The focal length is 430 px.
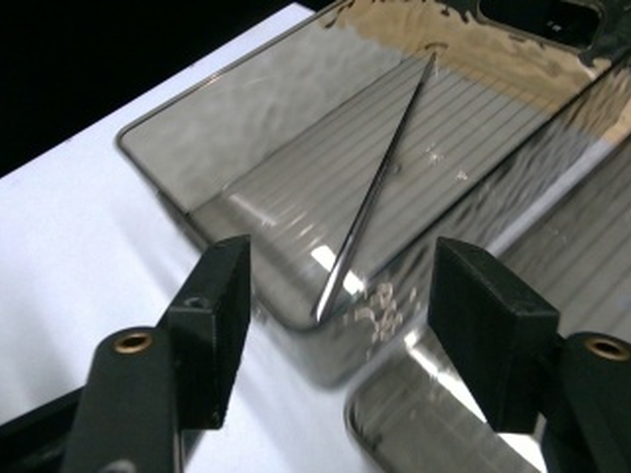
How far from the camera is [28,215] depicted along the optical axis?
30.0 cm

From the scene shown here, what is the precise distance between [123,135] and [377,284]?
15.3 cm

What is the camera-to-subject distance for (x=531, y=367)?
72 millimetres

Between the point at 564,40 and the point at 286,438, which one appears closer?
the point at 286,438

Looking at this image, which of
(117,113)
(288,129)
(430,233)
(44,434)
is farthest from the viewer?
(117,113)

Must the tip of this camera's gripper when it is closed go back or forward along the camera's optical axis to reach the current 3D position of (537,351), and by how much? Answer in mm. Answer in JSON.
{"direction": "back", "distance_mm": 41}

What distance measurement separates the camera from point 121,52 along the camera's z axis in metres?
0.522

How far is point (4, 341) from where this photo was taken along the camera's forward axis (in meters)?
0.243

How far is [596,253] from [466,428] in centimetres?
11.6

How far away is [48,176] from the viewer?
322mm

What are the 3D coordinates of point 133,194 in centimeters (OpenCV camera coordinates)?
(-12.9, -3.0, 29.9)

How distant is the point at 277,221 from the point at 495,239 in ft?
0.413

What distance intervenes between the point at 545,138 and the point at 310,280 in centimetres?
13.2

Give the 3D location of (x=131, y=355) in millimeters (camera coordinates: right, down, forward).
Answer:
(-27, 18, 62)

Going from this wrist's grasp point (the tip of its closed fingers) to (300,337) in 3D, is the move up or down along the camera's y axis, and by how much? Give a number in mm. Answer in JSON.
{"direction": "down", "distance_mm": 27}

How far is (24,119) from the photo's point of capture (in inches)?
18.98

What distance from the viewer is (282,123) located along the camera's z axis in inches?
11.49

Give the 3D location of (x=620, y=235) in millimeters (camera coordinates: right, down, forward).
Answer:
(159, -1, 229)

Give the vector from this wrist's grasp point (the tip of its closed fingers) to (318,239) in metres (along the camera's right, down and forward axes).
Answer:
(-0.003, -0.005, 0.141)

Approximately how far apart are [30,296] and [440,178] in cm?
26.6

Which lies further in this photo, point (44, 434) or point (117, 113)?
point (117, 113)

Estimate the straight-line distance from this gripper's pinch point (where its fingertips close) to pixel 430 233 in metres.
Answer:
0.060

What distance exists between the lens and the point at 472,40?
0.324 m

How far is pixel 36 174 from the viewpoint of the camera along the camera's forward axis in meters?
0.325

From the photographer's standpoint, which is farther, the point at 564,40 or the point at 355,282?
the point at 564,40

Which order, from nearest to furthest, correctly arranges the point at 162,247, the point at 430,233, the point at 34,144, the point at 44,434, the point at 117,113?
1. the point at 44,434
2. the point at 430,233
3. the point at 162,247
4. the point at 117,113
5. the point at 34,144

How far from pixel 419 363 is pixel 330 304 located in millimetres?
54
